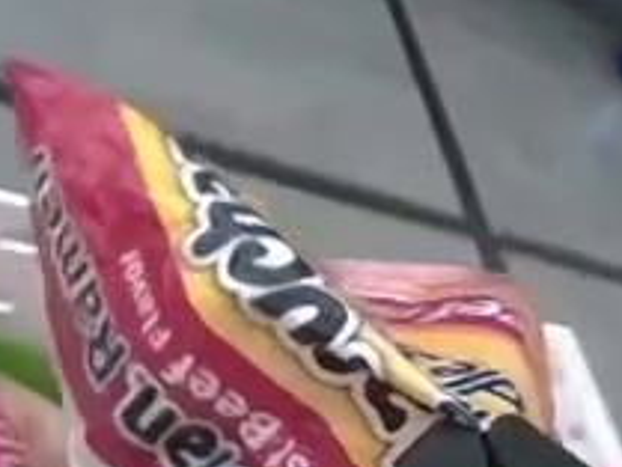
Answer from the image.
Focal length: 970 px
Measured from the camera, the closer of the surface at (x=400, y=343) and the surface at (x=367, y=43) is the surface at (x=400, y=343).
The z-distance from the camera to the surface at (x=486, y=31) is 134.1 in.
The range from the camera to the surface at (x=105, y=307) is 5.1 in.
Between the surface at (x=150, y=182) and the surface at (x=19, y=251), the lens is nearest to the surface at (x=150, y=182).
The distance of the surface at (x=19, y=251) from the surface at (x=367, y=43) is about 107.5 in.
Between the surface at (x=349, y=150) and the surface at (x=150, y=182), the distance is 89.0 in.
